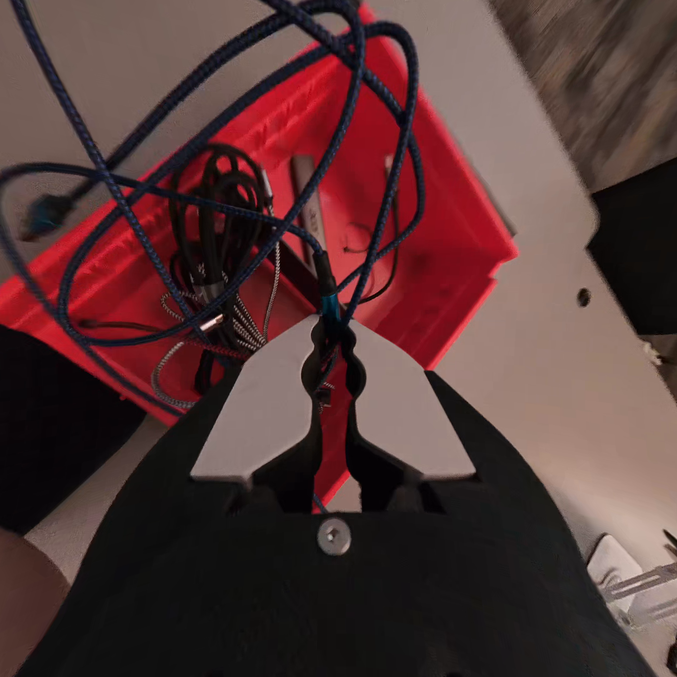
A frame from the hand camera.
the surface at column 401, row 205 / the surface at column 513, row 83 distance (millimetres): 272
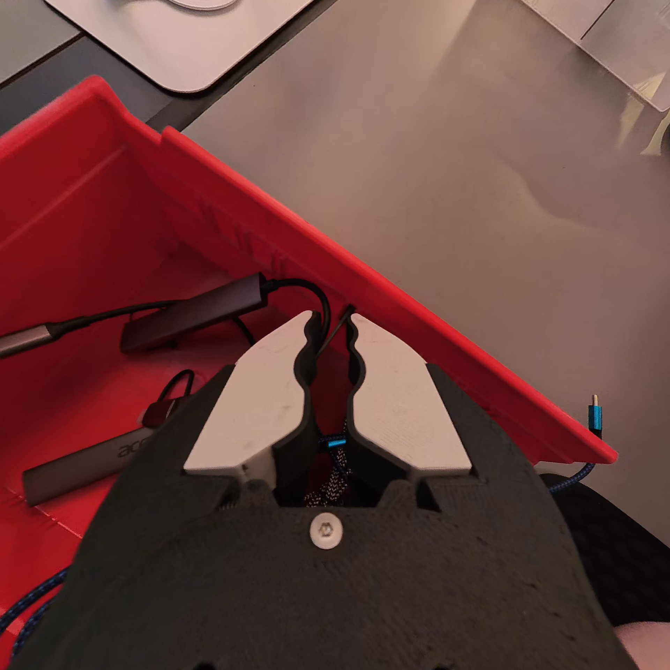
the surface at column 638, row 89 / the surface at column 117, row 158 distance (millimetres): 551
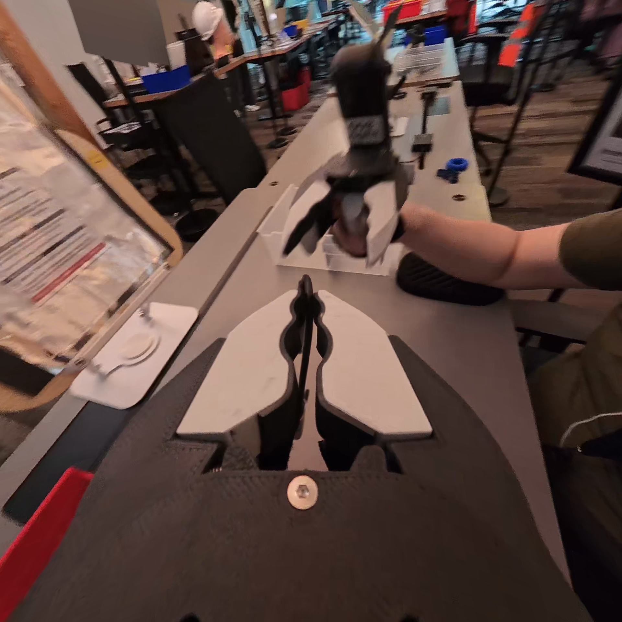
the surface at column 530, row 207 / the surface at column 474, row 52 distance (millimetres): 1358
